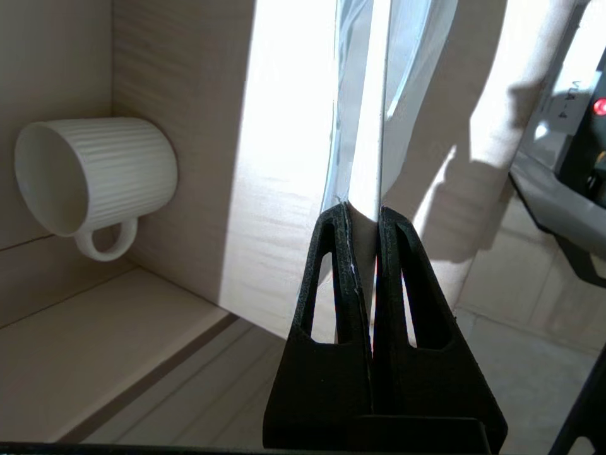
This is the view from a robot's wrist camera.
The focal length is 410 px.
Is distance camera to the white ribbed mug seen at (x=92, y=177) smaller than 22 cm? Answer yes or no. no
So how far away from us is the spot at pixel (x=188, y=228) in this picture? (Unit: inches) It's roughly 15.7 in from the lens.
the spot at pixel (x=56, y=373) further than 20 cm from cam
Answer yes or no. yes
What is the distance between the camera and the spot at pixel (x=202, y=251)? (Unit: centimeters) It's about 39.7 cm away.
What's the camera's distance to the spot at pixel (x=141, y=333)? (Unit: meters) It's about 0.355 m away.
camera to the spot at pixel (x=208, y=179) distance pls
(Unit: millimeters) Maybe 374 mm.
